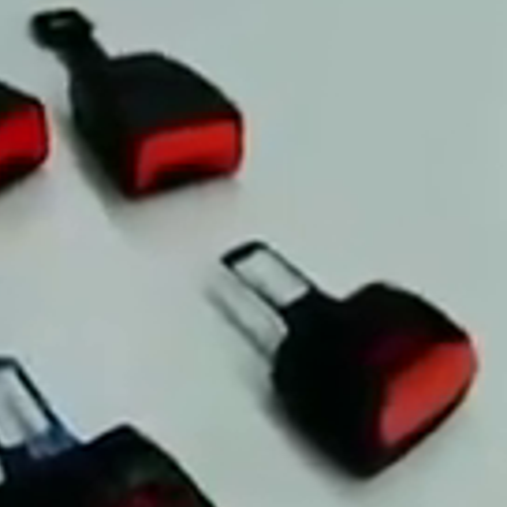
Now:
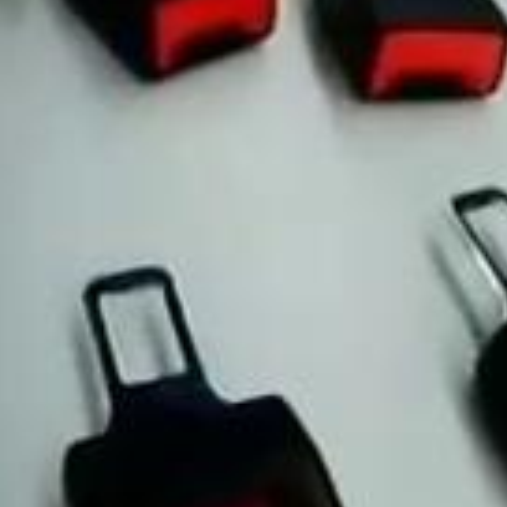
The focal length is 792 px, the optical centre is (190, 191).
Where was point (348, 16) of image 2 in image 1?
[106, 131]
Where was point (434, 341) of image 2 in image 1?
[231, 365]
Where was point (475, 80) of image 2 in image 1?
[220, 161]
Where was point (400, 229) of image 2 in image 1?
[184, 289]
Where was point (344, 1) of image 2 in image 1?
[100, 119]
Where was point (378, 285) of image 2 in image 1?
[177, 335]
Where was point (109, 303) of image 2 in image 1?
out of view
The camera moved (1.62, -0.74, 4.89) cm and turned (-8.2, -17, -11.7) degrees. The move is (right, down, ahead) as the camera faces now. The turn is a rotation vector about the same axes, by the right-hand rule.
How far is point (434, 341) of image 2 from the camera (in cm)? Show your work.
In image 1: (231, 365)
Lens distortion: too large to triangulate
Depth by eye ~ 18.6 cm
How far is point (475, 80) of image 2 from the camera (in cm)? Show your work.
In image 1: (220, 161)
Lens distortion: too large to triangulate
Depth by eye ~ 23.3 cm
